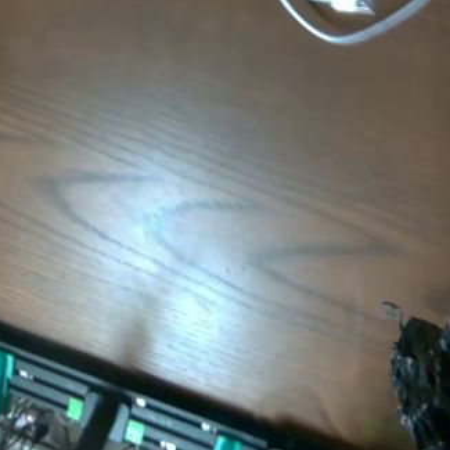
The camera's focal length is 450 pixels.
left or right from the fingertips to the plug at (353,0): right
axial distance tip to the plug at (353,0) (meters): 0.259
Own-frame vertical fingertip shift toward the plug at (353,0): up
